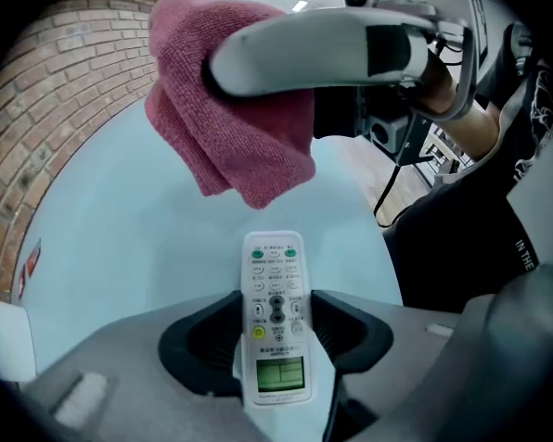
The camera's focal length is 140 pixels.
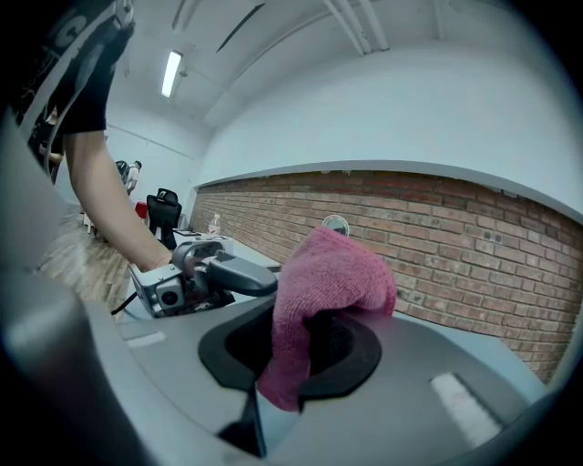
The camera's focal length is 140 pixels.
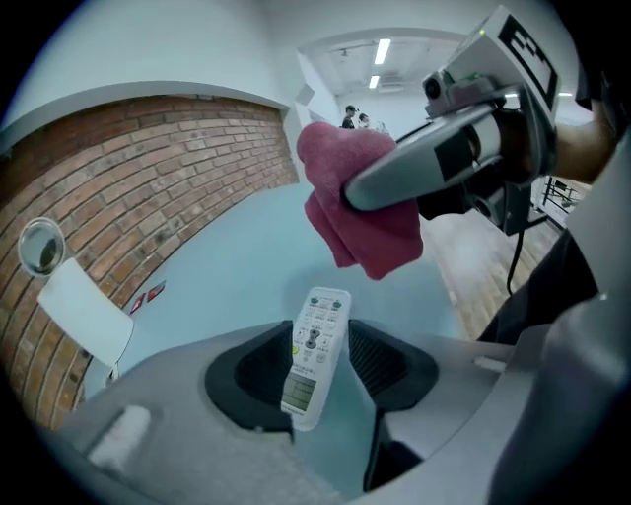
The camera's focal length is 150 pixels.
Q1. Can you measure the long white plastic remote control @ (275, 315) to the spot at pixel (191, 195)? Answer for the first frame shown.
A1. Approximately 139 mm

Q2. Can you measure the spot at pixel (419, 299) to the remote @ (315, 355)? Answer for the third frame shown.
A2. Approximately 120 mm

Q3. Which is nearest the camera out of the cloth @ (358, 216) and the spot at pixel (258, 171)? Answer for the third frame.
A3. The cloth @ (358, 216)

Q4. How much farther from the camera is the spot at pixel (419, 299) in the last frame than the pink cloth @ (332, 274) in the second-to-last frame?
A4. 57 mm

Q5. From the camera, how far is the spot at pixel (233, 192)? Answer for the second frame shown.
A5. Approximately 1649 mm

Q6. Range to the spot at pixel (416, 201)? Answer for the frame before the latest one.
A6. Approximately 524 mm

